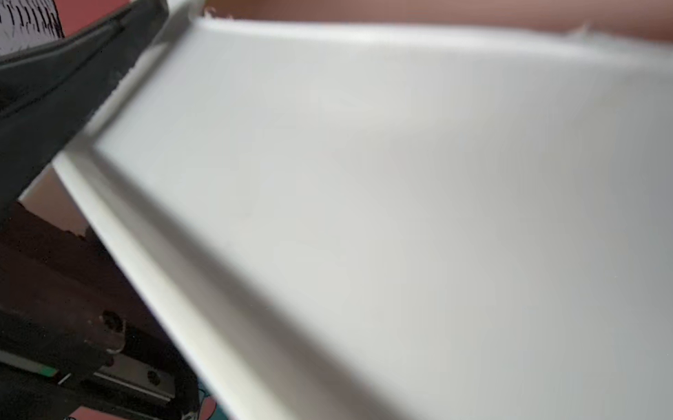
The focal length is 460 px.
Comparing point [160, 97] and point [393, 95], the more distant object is point [160, 97].
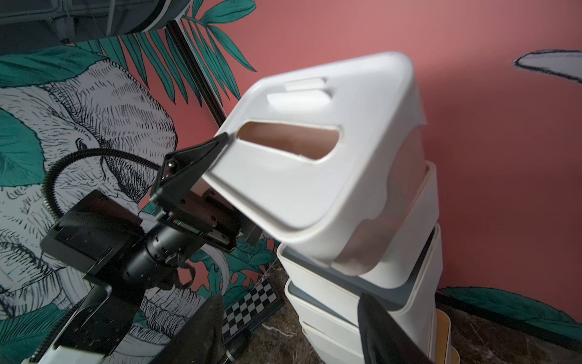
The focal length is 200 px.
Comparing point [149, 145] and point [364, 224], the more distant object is point [149, 145].
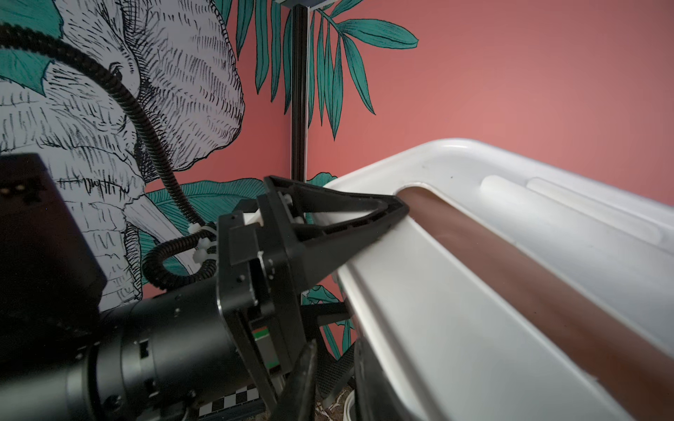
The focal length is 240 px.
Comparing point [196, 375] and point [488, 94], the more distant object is point [488, 94].
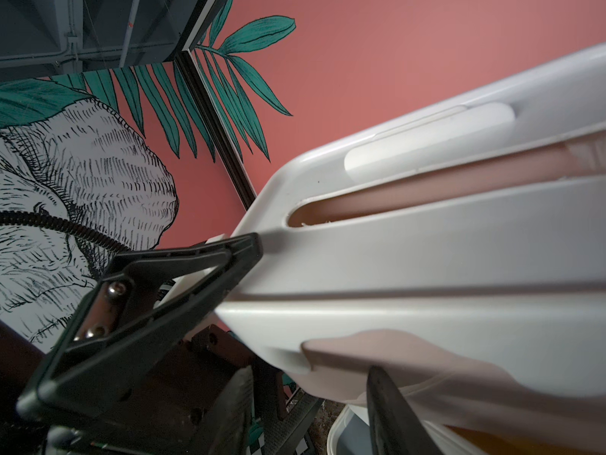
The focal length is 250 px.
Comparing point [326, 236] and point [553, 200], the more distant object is point [326, 236].
